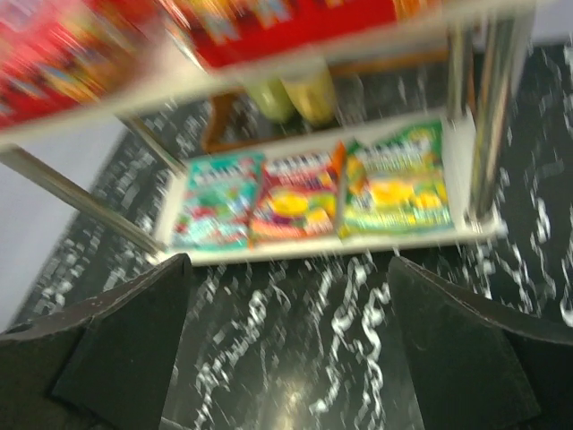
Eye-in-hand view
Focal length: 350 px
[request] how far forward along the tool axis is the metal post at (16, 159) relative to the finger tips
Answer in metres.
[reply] 0.20
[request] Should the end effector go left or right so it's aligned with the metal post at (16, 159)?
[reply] left
